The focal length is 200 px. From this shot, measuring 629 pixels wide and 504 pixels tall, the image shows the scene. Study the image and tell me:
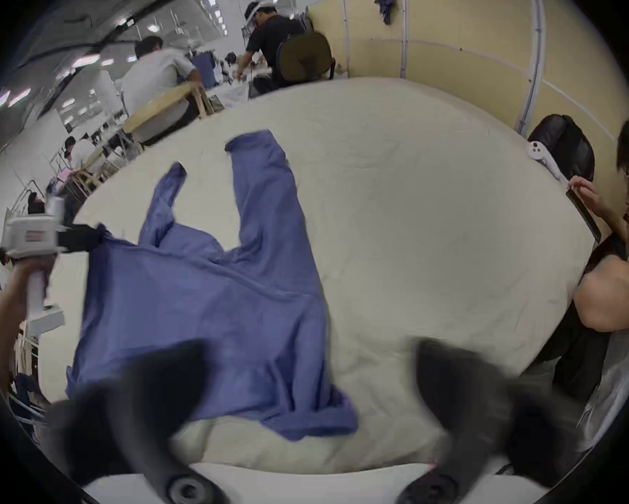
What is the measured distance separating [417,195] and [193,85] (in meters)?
1.36

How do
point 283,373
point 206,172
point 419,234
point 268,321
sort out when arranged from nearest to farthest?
point 283,373, point 268,321, point 419,234, point 206,172

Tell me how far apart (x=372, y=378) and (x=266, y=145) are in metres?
0.42

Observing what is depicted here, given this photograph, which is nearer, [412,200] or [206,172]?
[412,200]

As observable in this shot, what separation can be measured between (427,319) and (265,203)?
0.25 metres

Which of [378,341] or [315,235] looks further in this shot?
[315,235]

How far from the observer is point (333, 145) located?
1.186 ft

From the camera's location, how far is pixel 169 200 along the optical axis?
348 mm

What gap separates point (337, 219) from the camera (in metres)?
0.25

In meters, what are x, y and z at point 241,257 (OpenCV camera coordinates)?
(-0.089, 0.007, 0.236)

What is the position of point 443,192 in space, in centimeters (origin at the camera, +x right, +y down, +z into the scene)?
(19.7, -9.0, 25.9)

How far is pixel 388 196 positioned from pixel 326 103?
47.7cm

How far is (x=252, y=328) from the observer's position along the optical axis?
0.19 meters

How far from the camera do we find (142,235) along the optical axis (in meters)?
0.30

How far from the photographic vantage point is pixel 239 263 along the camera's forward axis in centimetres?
23.5

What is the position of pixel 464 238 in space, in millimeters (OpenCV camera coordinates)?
(192, -16, 214)

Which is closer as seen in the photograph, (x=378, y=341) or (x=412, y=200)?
(x=378, y=341)

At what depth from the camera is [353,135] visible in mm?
376

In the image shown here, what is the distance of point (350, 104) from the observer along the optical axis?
0.51m

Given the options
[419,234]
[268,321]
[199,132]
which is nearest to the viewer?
[268,321]

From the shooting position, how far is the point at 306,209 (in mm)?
271

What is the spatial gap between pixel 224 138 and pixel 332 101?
14.26 inches

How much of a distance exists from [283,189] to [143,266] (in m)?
0.27
